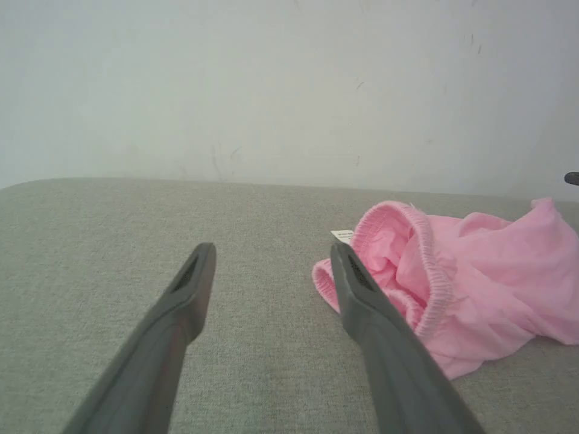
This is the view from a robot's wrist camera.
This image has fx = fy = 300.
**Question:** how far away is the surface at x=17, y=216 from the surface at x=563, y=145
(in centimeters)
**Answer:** approximately 89.2 cm

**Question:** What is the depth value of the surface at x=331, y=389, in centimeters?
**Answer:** approximately 18.1 cm

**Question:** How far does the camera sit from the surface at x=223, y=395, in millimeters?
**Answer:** approximately 173 mm

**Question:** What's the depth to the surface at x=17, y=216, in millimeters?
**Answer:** approximately 315 mm

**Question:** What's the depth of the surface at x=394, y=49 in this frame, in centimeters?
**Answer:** approximately 46.1 cm

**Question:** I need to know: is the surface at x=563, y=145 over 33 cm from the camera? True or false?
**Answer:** true

